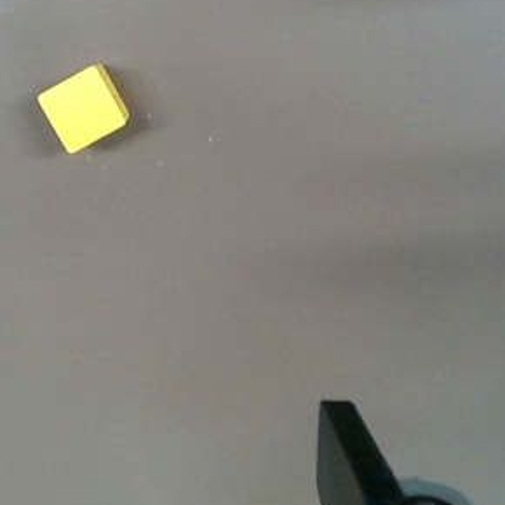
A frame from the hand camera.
**How wide is the block at x=84, y=107 where the fingers would close on it?**
0.055m.

